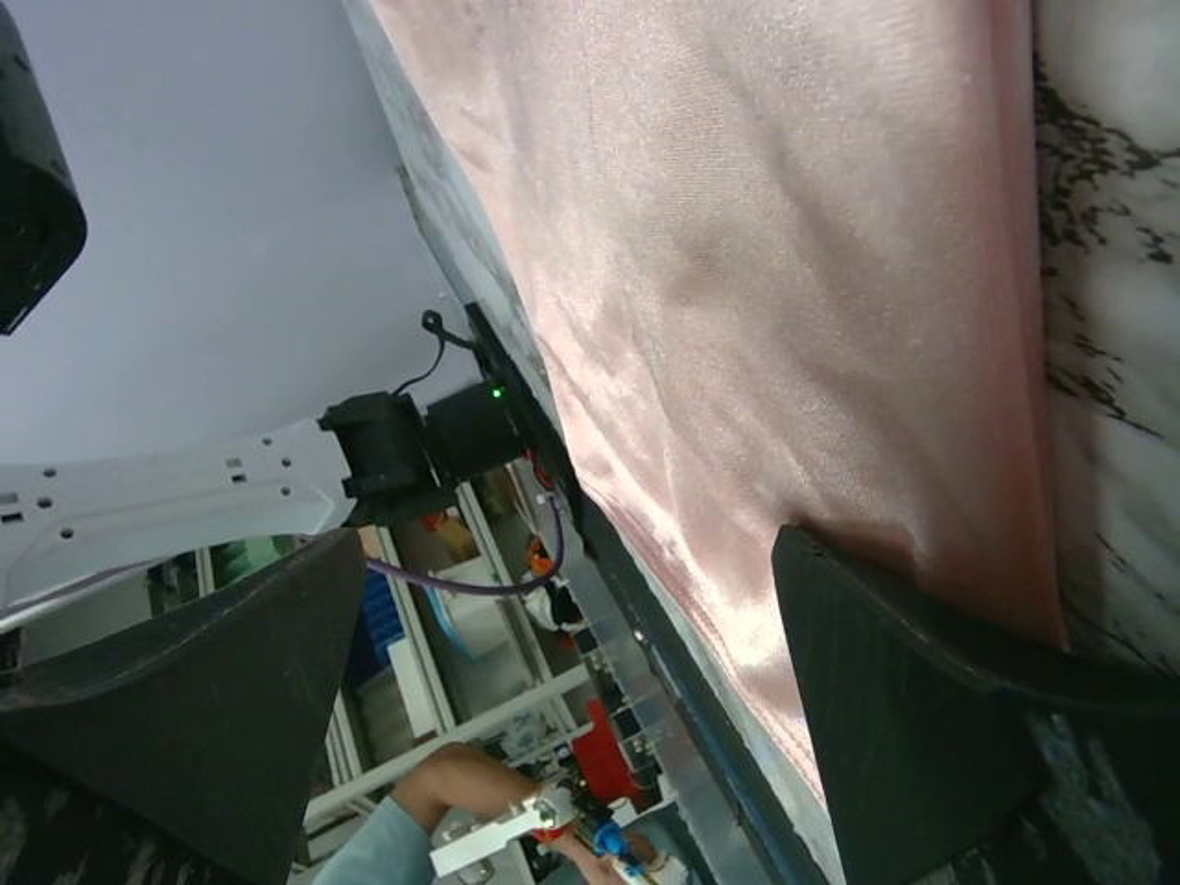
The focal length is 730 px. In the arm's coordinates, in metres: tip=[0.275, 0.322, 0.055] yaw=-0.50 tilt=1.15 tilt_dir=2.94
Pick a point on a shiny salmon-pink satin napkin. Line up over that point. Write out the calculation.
Shiny salmon-pink satin napkin: at (760, 207)
Where the gripper would land: (734, 463)
Error right in the image ~ -0.014 m (measured parallel to the ground, though from here the point appears right of the landing spot)
Error up in the image ~ 0.063 m
Image right, in the arm's axes = (cos(yaw), sin(yaw)) = (cos(-0.50), sin(-0.50)) = (0.878, -0.479)
Image up, in the arm's axes = (-sin(yaw), cos(yaw)) = (0.479, 0.878)
Move = error right * image right + error up * image up = -0.014 * (0.878, -0.479) + 0.063 * (0.479, 0.878) = (0.018, 0.062) m
Goal = tip + move = (0.275, 0.322) + (0.018, 0.062) = (0.293, 0.384) m
Distance to move = sqrt(0.018**2 + 0.062**2) = 0.065 m
Lined up to begin with (within 0.02 m)? 0.065 >= 0.02, so no
